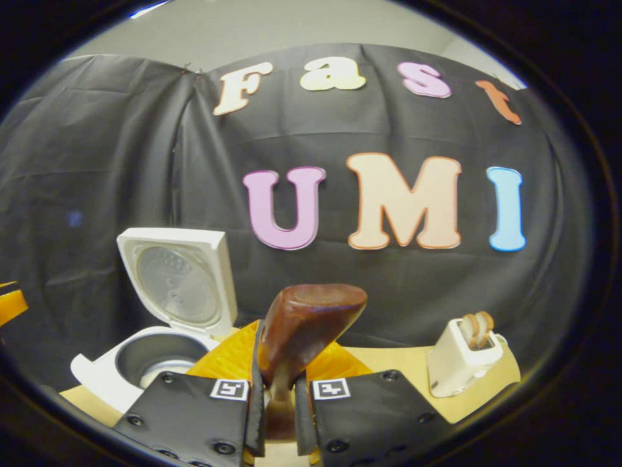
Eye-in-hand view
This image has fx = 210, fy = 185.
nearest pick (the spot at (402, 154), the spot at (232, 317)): the spot at (232, 317)
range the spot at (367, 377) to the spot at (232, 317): 0.315 m
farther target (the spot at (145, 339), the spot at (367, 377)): the spot at (145, 339)
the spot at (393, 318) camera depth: 0.634 m
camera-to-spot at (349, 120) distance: 0.592 m
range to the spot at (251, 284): 0.754 m
